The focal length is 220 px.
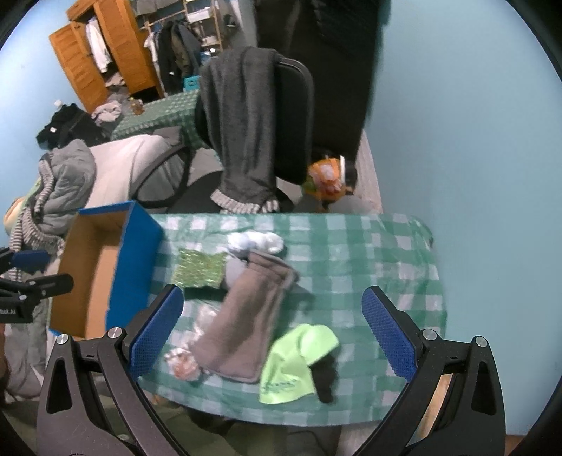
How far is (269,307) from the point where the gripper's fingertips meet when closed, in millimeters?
193

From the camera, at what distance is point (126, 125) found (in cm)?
147.4

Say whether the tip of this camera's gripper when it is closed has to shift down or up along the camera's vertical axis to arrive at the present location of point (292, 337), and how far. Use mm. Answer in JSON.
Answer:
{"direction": "down", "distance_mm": 135}

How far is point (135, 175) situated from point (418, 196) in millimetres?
1265

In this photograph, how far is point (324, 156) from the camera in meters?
1.09

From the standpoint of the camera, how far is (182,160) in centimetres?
141.2

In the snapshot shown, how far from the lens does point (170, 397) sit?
0.895ft

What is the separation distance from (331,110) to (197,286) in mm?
963

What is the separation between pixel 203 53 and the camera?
1.45 m

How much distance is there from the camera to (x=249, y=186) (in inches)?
28.32

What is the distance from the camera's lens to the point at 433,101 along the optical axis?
31.4cm

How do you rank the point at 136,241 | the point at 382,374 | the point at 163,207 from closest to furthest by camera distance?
the point at 382,374
the point at 136,241
the point at 163,207

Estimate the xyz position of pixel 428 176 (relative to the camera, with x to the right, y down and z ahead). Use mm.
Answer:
(358, -117, 389)

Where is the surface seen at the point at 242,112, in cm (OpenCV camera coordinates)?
(-8.5, -33.4, 56.6)

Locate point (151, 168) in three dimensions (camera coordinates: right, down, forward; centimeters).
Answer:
(-42.9, -20.9, 66.8)

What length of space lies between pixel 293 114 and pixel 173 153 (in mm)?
470

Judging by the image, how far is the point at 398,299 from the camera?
0.32m

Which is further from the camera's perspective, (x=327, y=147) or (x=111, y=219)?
(x=327, y=147)

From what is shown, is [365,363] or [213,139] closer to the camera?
[365,363]

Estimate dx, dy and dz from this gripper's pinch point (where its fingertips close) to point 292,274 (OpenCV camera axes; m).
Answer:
(0.029, 0.031, 0.176)

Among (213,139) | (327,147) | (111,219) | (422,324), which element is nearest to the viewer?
(422,324)

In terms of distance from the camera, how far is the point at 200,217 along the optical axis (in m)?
0.45

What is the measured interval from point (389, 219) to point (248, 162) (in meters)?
0.46

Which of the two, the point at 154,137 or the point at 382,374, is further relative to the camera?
the point at 154,137

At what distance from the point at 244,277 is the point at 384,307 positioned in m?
0.24

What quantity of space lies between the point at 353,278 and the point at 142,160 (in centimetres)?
122.3

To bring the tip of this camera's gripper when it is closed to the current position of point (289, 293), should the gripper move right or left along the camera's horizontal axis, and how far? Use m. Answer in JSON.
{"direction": "right", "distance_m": 0.029}
